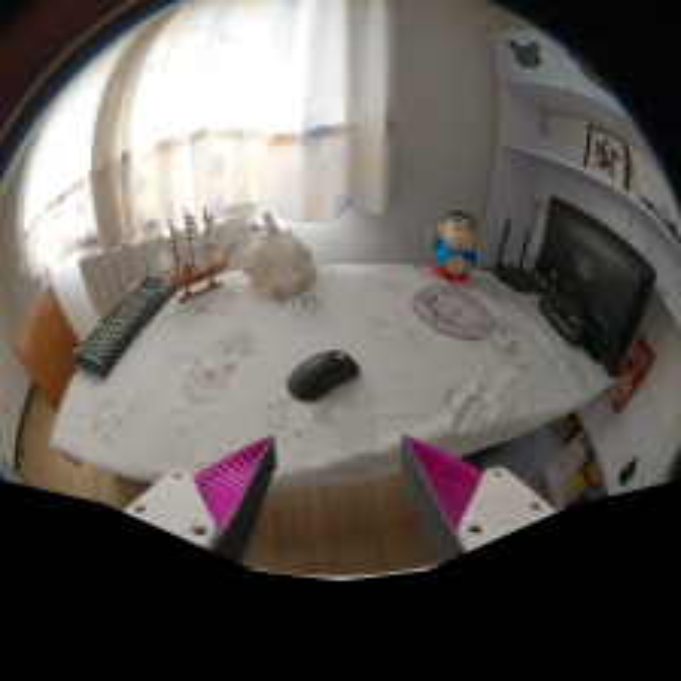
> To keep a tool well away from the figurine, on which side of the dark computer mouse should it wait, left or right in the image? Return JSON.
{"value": "left"}
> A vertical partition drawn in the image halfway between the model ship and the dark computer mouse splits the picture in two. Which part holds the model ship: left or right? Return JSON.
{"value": "left"}
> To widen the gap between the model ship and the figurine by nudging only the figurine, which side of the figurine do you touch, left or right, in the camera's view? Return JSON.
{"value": "left"}
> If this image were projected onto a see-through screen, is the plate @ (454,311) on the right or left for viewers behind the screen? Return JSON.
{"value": "left"}
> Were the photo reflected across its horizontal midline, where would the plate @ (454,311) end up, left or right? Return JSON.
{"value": "right"}
